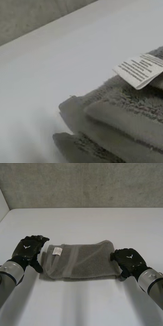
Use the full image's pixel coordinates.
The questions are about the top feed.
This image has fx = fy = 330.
[INFO] straight-line distance the point at (x=60, y=27) to the point at (x=27, y=68) (mm): 184
[INFO] straight-line distance the point at (x=61, y=32) to the point at (x=18, y=4) (mm): 145
[INFO] Euclidean the point at (x=20, y=45)–the point at (x=28, y=55) (mm): 105
[INFO] the point at (x=27, y=68) z-depth (mm): 464
[INFO] greater camera distance (the point at (x=28, y=55), the point at (x=60, y=27)): point at (x=60, y=27)
[INFO] distance camera to the point at (x=41, y=5) (mm): 691
[INFO] the point at (x=61, y=32) range from camera (mm): 587
